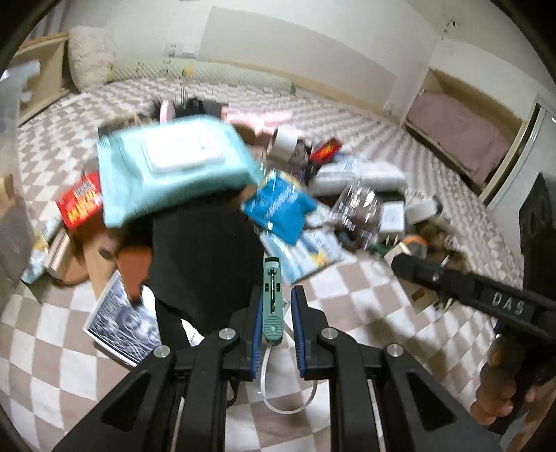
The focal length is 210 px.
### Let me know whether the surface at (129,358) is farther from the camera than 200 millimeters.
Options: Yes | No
No

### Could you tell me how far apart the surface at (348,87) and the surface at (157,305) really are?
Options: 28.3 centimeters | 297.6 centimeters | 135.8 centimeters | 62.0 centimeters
135.8 centimeters

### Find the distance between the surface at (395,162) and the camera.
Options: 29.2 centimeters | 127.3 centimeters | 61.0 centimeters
61.0 centimeters

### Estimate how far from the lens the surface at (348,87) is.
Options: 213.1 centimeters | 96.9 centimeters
96.9 centimeters

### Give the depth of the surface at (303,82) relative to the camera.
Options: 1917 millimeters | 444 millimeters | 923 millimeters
923 millimeters

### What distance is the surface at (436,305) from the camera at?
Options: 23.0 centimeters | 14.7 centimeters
23.0 centimeters

